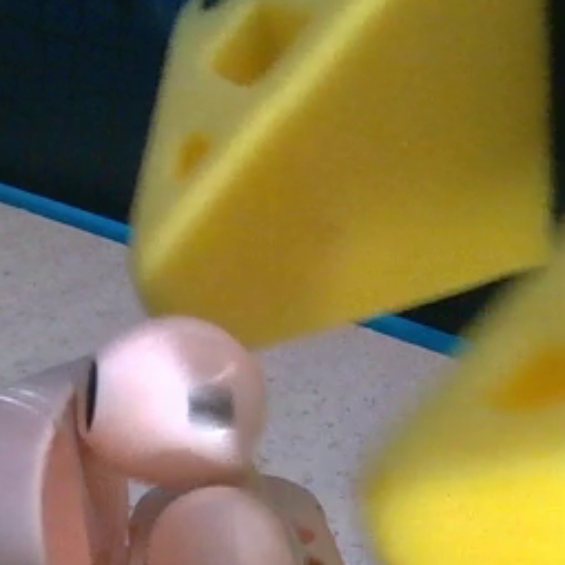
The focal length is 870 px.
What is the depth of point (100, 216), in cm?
73.1
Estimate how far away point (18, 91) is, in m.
0.727
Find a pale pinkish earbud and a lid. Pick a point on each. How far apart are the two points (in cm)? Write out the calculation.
Pale pinkish earbud: pixel (173, 395), depth ≈ 7.1 cm
Lid: pixel (5, 524), depth ≈ 5.9 cm
Offset across the image ≈ 1.4 cm
Depth offset = 7.1 − 5.9 = 1.2 cm
Total distance = √(offset across the image² + depth offset²) = √(1.4² + 1.2²) = 1.8 cm
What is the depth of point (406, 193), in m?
0.096
